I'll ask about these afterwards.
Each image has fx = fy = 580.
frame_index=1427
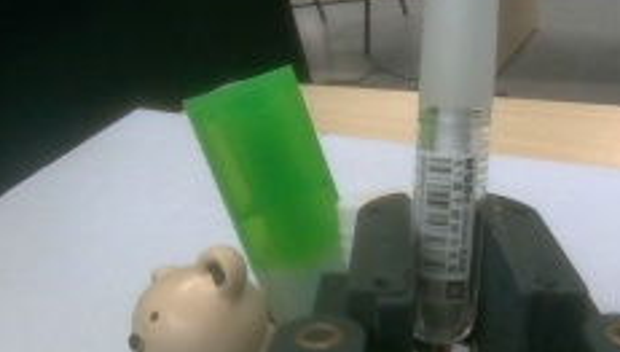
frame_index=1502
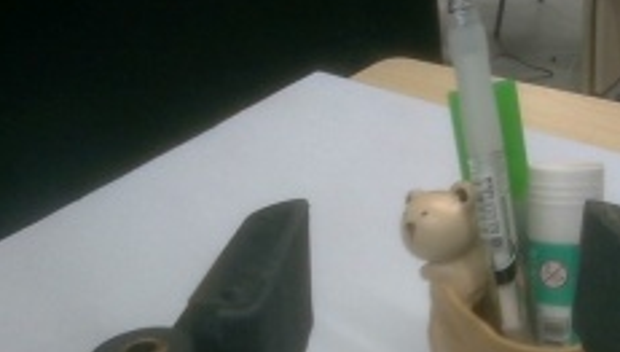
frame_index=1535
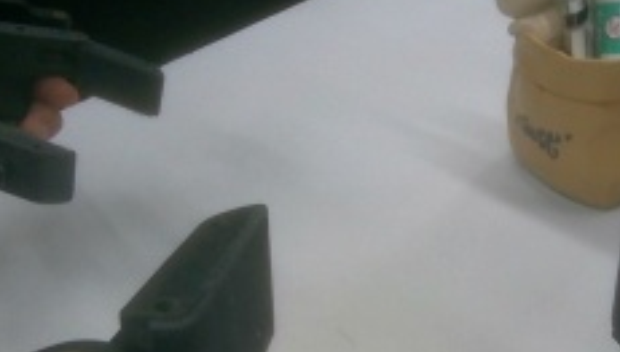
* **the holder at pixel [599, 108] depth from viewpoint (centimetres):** 22.6
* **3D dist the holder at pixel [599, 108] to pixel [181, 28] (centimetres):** 82.6
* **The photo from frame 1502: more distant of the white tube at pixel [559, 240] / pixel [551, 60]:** pixel [551, 60]
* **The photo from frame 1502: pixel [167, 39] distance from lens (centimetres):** 92.5
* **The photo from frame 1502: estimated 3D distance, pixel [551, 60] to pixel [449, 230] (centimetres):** 180.6
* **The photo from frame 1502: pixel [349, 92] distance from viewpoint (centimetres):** 51.9
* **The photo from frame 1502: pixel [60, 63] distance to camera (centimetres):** 84.2
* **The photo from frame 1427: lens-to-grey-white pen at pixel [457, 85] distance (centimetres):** 8.8
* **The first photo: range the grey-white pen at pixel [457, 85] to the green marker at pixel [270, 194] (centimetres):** 5.2
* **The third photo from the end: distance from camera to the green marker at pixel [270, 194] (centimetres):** 12.6
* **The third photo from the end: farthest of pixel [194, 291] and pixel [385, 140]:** pixel [385, 140]
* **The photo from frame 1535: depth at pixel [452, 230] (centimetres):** 27.3
